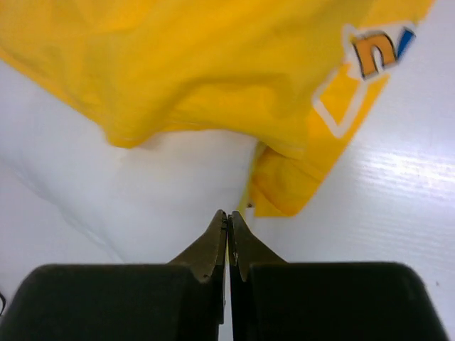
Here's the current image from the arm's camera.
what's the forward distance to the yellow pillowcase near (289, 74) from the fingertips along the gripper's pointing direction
About 8.6 centimeters, forward only.
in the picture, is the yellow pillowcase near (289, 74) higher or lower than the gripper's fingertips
The yellow pillowcase near (289, 74) is higher in the picture.
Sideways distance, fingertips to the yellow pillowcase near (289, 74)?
Looks like 4.1 centimeters to the right.
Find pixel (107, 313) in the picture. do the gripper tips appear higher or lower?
In the picture, the gripper tips appear higher than pixel (107, 313).
